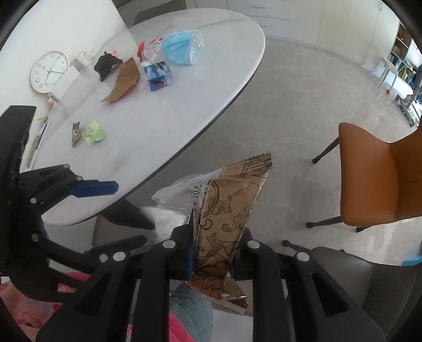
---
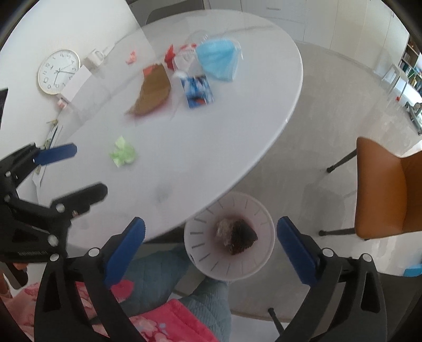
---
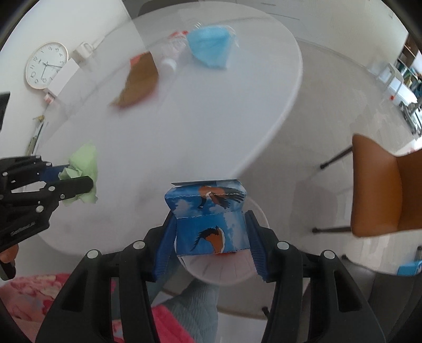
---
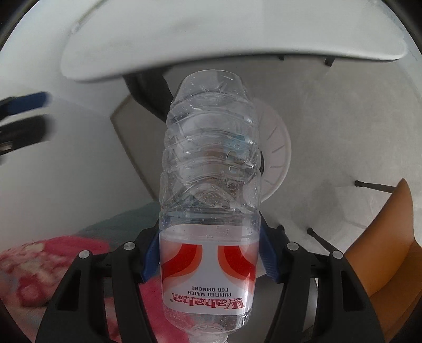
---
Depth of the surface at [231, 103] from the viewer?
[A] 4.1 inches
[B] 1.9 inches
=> [A] 4.1 inches
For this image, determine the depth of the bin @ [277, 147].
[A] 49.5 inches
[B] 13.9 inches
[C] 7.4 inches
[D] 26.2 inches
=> [B] 13.9 inches
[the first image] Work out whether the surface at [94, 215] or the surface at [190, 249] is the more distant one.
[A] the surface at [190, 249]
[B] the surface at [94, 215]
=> [B] the surface at [94, 215]
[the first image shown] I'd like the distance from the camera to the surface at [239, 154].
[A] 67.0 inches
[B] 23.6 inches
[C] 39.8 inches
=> [C] 39.8 inches
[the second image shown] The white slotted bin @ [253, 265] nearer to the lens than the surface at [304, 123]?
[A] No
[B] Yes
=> [B] Yes
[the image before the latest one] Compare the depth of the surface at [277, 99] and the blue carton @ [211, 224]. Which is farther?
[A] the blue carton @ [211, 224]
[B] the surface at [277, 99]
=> [B] the surface at [277, 99]
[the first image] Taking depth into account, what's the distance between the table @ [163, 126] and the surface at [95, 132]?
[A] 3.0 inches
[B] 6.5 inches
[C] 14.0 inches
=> [B] 6.5 inches
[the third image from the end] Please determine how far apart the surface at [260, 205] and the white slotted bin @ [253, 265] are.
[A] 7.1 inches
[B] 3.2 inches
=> [A] 7.1 inches
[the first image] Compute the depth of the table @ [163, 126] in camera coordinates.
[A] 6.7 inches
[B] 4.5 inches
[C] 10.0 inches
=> [C] 10.0 inches
